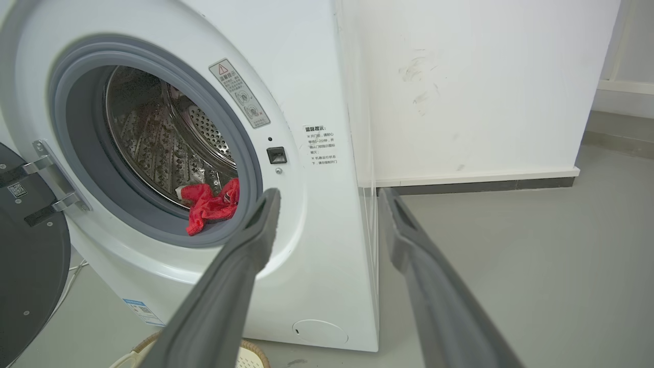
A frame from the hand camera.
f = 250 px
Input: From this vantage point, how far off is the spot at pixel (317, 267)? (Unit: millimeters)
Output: About 399 mm
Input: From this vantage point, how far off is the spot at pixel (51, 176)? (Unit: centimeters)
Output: About 41.2 cm
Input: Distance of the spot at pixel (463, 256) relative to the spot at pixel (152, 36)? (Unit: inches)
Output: About 32.6 in
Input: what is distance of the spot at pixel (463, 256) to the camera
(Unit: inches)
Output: About 28.0 in
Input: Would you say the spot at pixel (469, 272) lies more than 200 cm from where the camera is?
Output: Nope
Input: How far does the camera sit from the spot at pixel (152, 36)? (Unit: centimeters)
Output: About 27.1 cm
